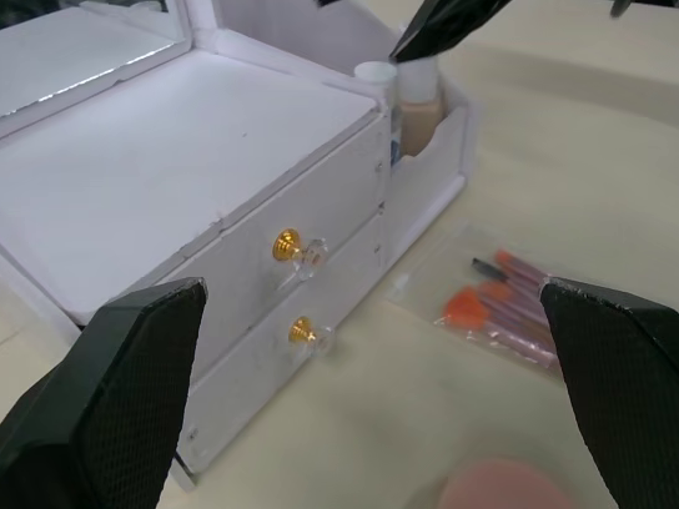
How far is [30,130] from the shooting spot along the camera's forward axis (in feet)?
0.73

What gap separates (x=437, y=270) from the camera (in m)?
0.31

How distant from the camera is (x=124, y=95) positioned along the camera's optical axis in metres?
0.24

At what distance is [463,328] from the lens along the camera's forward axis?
27.4 centimetres

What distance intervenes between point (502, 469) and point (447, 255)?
141 millimetres

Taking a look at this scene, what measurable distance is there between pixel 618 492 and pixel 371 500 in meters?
0.15

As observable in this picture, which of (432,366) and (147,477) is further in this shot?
(432,366)

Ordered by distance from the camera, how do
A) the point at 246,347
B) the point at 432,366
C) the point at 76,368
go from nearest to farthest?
the point at 76,368
the point at 246,347
the point at 432,366

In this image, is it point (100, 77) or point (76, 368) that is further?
point (100, 77)

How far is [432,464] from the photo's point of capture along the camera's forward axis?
22.1cm

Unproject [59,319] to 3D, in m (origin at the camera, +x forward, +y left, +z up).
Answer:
(0.138, 0.080, -0.019)

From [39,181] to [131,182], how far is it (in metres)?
0.04

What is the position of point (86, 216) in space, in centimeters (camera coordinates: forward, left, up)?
(17.3, 9.1, 1.4)

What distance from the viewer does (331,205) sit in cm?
21.8

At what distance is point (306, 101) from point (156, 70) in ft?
0.31

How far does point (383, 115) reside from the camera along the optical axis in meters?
0.23

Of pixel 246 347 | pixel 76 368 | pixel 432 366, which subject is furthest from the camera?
pixel 432 366

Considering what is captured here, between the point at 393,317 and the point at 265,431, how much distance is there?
96 millimetres

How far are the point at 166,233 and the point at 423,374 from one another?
0.15m

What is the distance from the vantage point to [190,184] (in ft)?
0.61

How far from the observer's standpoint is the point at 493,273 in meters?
0.30

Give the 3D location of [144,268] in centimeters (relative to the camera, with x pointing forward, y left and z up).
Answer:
(15.2, 6.1, -0.4)

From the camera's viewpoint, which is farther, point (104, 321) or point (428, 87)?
point (428, 87)
